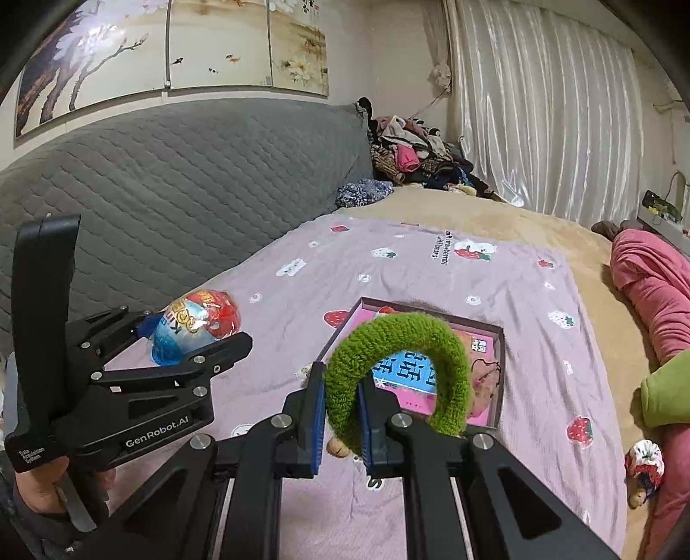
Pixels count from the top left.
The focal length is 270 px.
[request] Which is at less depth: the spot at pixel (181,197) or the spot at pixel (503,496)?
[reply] the spot at pixel (503,496)
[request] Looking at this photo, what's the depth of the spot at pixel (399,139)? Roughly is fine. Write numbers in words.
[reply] one hundred sixty-seven centimetres
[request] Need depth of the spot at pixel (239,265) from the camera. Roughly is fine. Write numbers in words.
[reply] seventy-seven centimetres
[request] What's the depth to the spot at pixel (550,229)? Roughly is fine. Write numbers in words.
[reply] ninety-eight centimetres
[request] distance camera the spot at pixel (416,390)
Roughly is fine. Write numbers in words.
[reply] forty centimetres
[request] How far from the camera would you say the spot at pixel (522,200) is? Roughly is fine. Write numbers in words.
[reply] one hundred eighty-five centimetres
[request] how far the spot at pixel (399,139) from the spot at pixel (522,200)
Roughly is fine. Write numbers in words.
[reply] one hundred twenty-five centimetres
